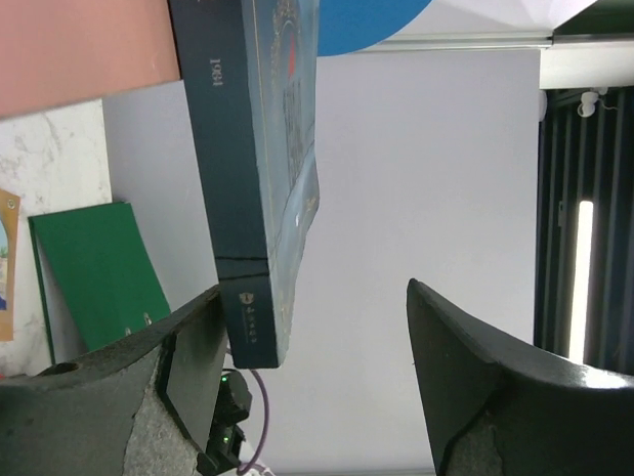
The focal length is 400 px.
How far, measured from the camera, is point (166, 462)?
86 mm

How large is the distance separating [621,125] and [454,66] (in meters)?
1.672

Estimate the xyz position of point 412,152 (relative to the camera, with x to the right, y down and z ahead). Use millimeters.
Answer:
(211, -191, 885)

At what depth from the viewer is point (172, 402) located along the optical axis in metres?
0.087

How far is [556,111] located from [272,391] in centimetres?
245.0

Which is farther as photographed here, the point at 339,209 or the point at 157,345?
the point at 339,209

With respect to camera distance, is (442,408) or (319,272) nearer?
(442,408)

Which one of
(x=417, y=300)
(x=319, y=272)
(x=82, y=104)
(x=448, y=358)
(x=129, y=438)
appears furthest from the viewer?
(x=319, y=272)

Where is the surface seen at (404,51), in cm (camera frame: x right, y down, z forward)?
(18.6, -39.9, 85.1)

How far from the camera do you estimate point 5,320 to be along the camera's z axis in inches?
20.14

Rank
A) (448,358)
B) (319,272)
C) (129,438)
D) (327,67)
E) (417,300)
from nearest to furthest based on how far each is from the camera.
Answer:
(129,438)
(448,358)
(417,300)
(327,67)
(319,272)

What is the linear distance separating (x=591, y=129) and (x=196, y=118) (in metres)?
2.647

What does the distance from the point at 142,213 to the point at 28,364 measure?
410mm

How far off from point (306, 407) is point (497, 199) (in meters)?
0.676

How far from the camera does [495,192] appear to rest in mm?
897

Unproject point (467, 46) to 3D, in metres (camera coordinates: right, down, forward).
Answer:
(0.318, -0.404, 0.835)

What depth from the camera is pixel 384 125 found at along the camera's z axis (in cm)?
87.7

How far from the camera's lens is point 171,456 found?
0.288 ft

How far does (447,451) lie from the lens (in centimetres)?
9.6

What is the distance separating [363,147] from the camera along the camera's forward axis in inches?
34.86

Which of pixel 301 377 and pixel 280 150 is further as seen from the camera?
pixel 301 377

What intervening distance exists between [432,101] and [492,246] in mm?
354

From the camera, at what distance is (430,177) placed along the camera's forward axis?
35.19 inches
